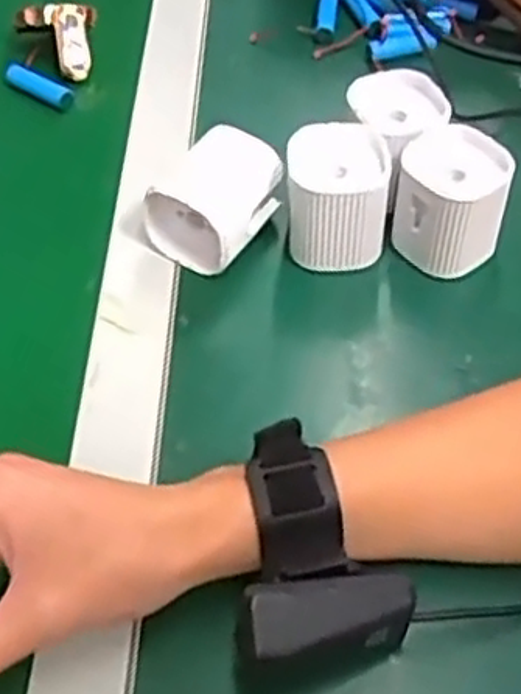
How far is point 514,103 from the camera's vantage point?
62.9 centimetres

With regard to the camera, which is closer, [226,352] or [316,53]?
[226,352]

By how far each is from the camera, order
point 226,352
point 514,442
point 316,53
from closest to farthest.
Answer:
point 514,442 < point 226,352 < point 316,53

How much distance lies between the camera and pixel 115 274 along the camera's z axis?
545 millimetres

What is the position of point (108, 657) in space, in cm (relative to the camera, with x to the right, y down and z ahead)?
(-6.1, 12.6, 39.9)

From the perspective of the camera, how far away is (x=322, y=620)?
0.371 m

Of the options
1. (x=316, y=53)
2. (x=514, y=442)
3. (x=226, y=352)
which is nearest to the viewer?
(x=514, y=442)

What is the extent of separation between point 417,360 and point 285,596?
0.594 ft

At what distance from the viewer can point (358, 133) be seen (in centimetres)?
51.6

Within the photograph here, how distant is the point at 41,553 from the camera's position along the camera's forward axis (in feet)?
1.201

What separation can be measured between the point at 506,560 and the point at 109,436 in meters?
0.194

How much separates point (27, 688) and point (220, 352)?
197 millimetres

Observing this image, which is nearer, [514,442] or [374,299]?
[514,442]

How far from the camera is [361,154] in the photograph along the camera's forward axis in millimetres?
516

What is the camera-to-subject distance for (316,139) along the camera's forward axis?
0.519 metres

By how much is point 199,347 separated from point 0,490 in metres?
0.173

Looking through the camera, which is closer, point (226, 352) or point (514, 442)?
point (514, 442)

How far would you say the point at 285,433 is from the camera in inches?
15.94

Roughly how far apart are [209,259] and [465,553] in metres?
0.221

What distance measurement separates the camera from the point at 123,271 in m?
0.546

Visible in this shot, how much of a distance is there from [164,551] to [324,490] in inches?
2.67

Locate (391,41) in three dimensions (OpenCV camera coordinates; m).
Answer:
(0.094, -0.219, 0.666)

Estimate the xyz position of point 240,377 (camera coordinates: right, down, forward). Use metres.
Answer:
(-0.010, 0.016, 0.511)
